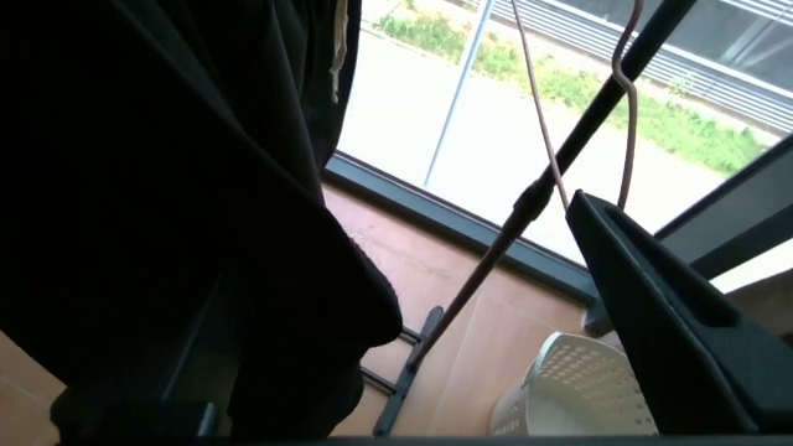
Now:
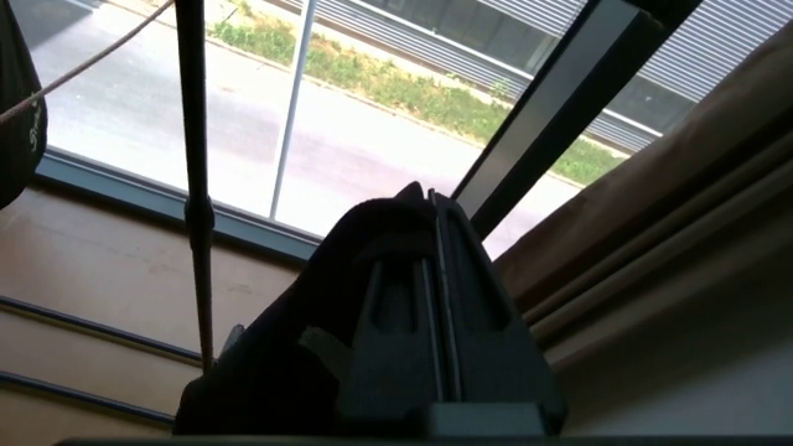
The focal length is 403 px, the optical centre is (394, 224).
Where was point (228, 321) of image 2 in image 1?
hidden
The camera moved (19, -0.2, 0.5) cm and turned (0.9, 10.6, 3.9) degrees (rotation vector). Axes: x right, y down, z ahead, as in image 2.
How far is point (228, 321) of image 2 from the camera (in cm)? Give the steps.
Same point in image 1: hidden, so can't triangulate
Estimated depth ≈ 120.9 cm
